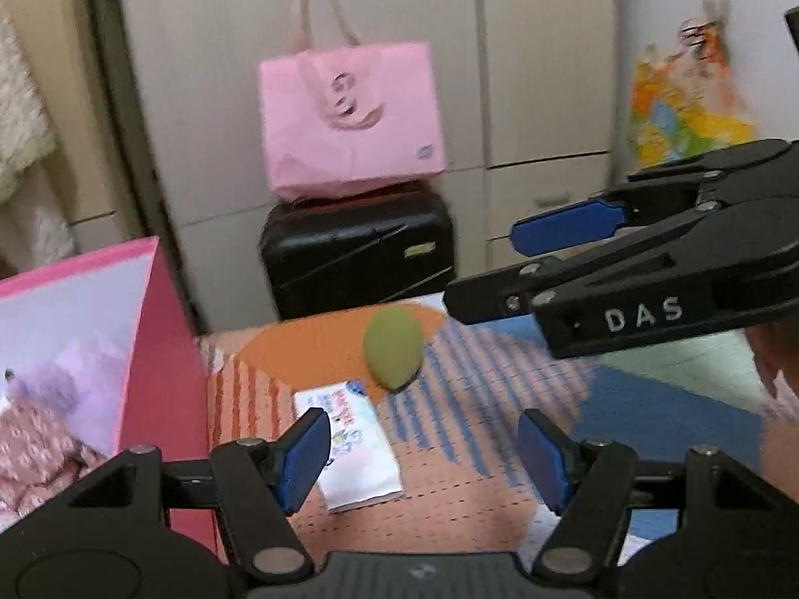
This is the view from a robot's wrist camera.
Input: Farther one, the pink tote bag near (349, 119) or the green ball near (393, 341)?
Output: pink tote bag
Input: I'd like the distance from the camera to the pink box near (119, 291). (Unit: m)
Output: 0.278
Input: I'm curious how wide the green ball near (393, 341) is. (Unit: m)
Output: 0.039
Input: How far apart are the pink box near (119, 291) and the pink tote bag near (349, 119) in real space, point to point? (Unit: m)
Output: 0.630
